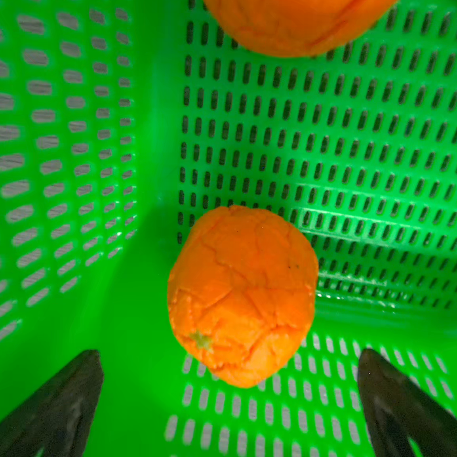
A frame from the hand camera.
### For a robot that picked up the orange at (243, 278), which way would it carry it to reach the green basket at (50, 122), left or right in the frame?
left

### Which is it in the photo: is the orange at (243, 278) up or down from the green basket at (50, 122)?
down

